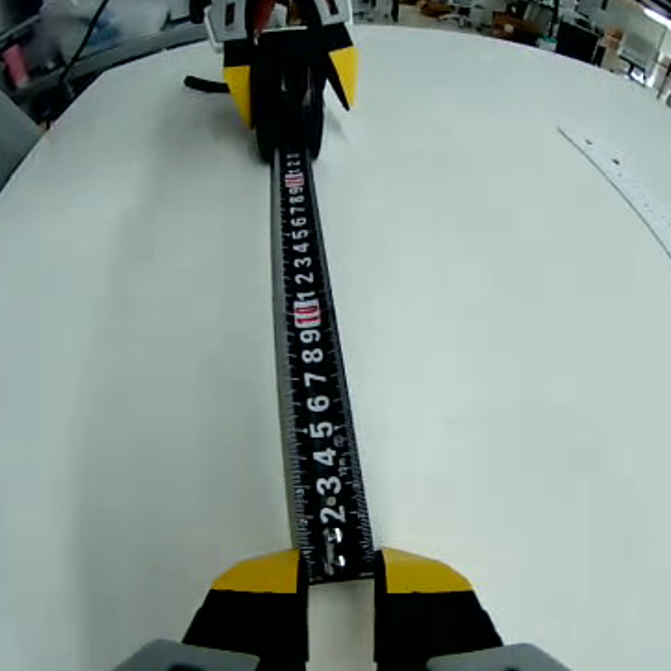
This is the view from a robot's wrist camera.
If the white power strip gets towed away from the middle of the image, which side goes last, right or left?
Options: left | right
left
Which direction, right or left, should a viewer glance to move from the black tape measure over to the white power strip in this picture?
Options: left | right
right
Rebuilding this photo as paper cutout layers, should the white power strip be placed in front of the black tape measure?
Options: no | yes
no
